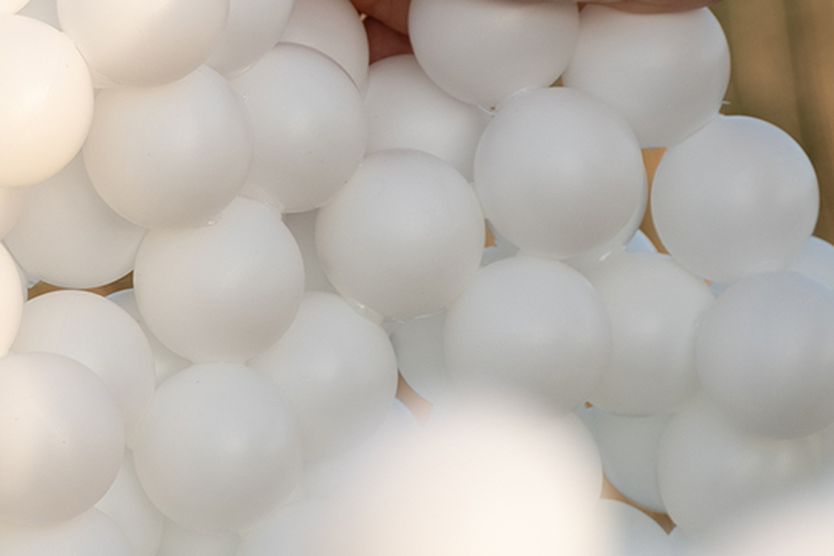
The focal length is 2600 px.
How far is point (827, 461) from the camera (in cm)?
97.4
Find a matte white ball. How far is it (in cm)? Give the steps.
Pixel: (558, 172)
Opposite edges: (486, 129), (635, 217)
Size in pixels = sqrt((635 - 486)^2 + (217 - 129)^2) = 173 px
Real size ≈ 6.3 cm
Depth = focal length * real size / size in pixels = 2600 * 6.3 / 173 = 94.7 cm
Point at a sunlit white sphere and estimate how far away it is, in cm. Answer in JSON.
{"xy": [143, 2], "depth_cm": 85.5}
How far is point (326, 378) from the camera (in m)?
0.932
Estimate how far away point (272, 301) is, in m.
0.901
